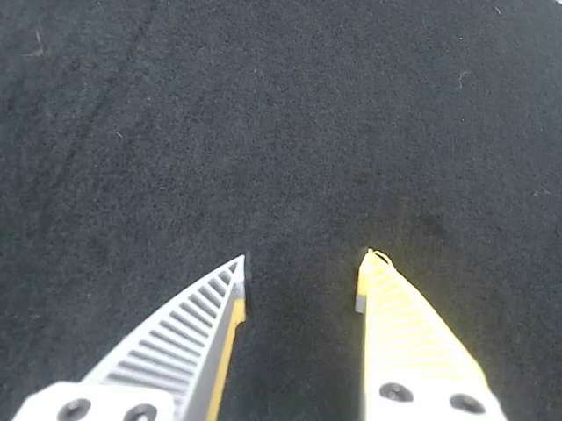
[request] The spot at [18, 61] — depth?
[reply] Roughly 174 mm.
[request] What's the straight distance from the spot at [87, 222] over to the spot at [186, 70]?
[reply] roughly 85 mm
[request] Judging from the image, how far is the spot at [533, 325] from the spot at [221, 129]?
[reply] approx 179 mm
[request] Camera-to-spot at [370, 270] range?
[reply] 130 mm.
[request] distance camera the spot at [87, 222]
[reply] Looks like 160 mm.
